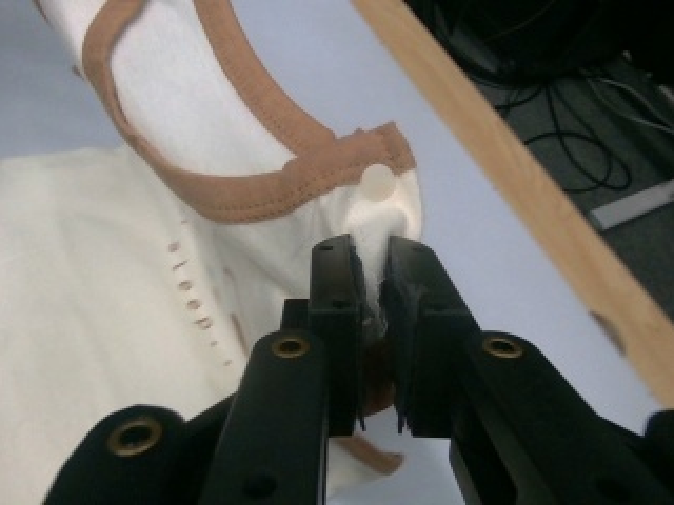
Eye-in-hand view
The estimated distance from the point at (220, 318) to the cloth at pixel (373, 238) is 20 cm.
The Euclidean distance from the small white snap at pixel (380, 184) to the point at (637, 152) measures 189 cm.
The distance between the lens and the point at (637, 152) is 164 cm.
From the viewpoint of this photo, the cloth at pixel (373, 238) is 11 cm away.
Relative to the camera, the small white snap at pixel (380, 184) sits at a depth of 11 cm.
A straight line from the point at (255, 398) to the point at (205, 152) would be 9 cm long.
